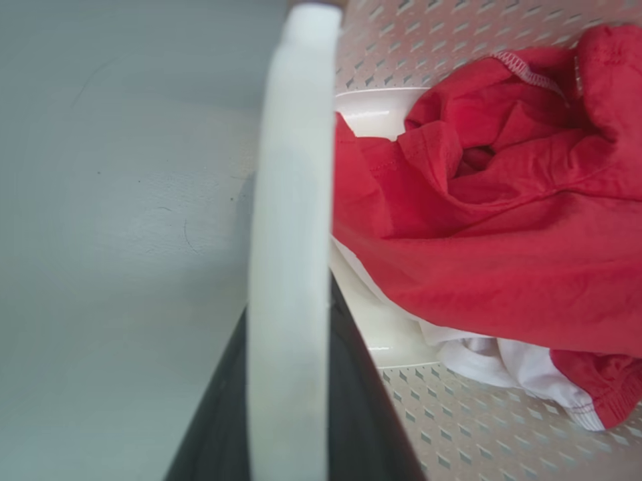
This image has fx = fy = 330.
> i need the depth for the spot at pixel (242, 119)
202 millimeters
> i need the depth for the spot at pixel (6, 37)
161 millimeters
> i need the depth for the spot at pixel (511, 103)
184 millimeters
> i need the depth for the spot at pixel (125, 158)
184 millimeters
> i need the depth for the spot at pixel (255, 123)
205 millimeters
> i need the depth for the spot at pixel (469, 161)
186 millimeters
